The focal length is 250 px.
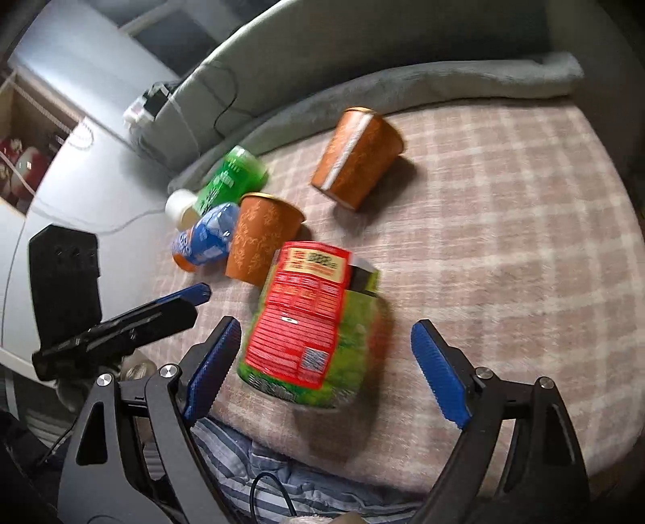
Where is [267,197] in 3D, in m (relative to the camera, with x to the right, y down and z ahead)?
(-0.053, -0.054, 0.226)

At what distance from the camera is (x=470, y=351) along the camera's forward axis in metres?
0.139

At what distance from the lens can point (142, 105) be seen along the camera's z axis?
36.2 cm

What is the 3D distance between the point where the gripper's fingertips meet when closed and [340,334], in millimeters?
12

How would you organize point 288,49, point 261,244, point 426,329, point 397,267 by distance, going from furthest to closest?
point 288,49 → point 261,244 → point 397,267 → point 426,329

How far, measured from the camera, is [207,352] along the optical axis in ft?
0.266

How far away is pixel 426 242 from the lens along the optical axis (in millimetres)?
192

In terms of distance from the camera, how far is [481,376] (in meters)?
0.065

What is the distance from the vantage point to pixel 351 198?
0.705 ft

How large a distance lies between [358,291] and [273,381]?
7.2 cm

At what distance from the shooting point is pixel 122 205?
47.7 cm

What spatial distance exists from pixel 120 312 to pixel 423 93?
742mm

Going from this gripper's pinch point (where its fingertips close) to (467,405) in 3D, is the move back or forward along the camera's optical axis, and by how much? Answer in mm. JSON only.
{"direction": "back", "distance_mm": 73}

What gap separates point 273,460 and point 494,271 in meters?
0.293

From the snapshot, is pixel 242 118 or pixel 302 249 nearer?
pixel 302 249

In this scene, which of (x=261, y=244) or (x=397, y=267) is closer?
(x=397, y=267)

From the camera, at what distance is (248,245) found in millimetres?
225

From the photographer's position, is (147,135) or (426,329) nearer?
(426,329)

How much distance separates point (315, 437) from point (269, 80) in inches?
17.58

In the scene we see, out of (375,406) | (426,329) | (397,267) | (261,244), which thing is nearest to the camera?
(426,329)

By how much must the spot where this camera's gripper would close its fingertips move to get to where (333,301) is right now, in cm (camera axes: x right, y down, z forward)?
(0.4, -1.1, 0.9)

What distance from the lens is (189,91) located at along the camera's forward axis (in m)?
0.321

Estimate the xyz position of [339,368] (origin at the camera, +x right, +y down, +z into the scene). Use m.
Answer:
(0.009, 0.063, 0.130)

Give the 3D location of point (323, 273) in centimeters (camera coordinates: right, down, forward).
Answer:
(0.0, 1.0, 14.2)

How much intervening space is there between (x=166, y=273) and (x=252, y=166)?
297 millimetres

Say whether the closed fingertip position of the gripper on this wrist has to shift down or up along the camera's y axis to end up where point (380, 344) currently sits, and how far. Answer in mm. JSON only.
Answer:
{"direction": "down", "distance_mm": 31}

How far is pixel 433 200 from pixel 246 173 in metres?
0.254
